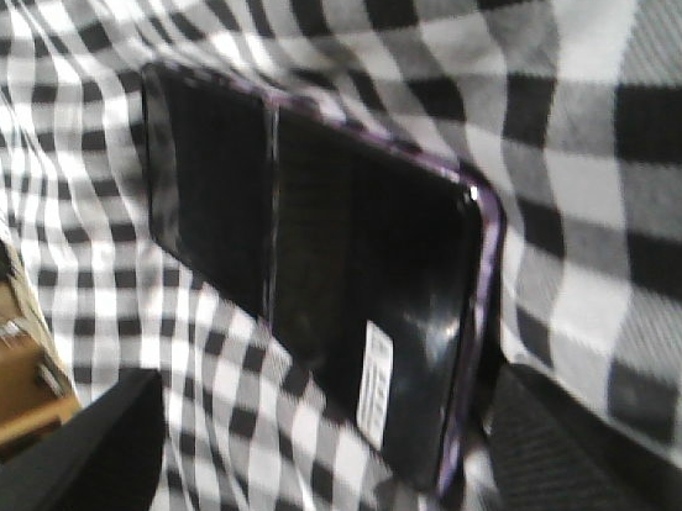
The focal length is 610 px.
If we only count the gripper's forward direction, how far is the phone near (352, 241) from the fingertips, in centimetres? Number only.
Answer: 3.0
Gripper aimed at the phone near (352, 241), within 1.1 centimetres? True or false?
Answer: false
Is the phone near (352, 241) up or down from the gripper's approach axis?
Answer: up
